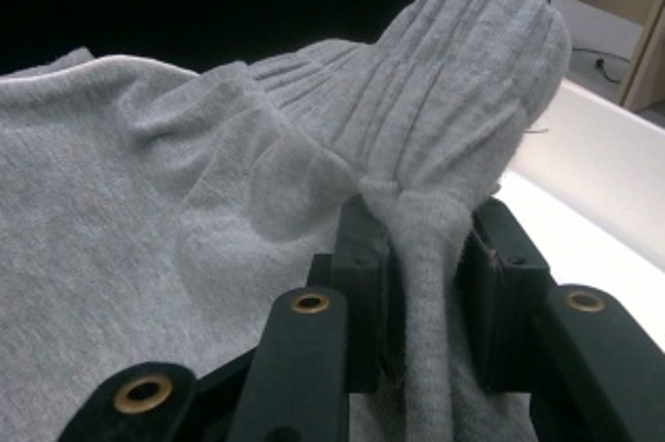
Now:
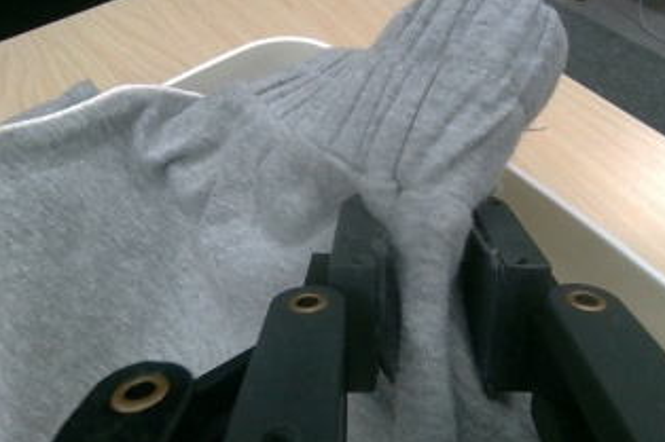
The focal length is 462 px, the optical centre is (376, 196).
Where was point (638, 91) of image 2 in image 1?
out of view
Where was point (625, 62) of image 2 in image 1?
out of view
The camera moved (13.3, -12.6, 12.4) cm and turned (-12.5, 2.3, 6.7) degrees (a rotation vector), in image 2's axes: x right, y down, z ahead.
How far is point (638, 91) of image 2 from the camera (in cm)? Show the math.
Match in image 1: out of view, so can't triangulate
Depth by eye ≈ 131.7 cm
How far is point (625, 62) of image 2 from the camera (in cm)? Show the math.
Match in image 1: out of view, so can't triangulate
Depth by eye ≈ 139.0 cm
